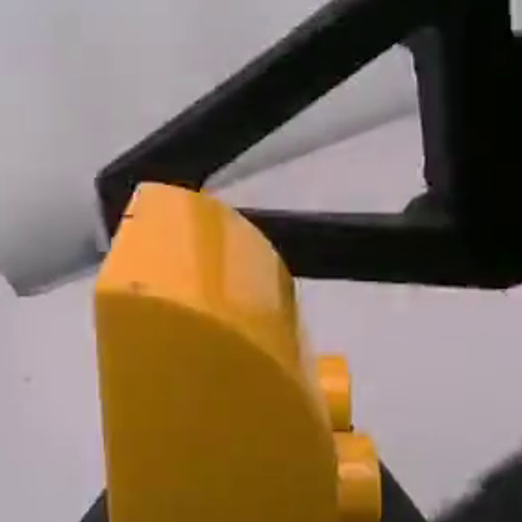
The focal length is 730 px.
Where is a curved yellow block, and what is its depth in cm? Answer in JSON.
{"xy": [215, 415], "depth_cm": 6.6}
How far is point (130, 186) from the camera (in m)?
0.105
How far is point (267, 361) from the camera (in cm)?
6.5
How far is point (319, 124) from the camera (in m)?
0.575
